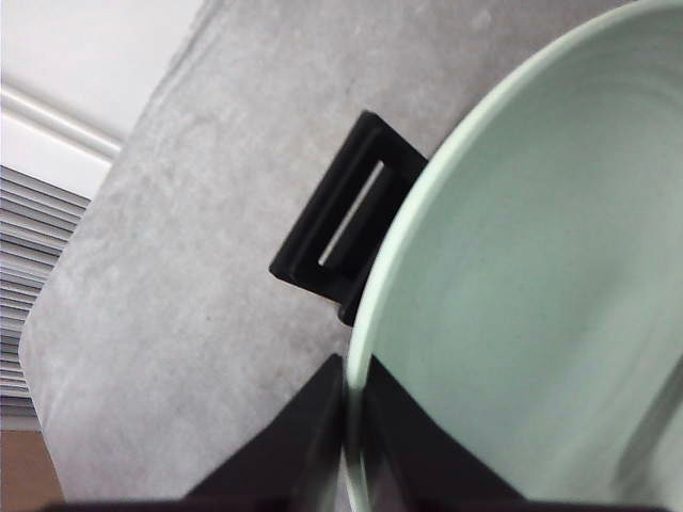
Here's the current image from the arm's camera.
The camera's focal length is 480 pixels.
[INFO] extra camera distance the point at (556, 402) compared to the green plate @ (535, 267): 2.2 centimeters
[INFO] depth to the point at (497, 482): 7.0 centimeters
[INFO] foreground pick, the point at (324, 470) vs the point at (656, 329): The point at (324, 470)
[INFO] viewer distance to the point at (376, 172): 32.7 centimeters
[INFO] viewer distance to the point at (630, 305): 16.7 centimeters
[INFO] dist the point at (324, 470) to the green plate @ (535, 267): 8.8 centimeters
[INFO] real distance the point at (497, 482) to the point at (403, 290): 5.5 centimeters
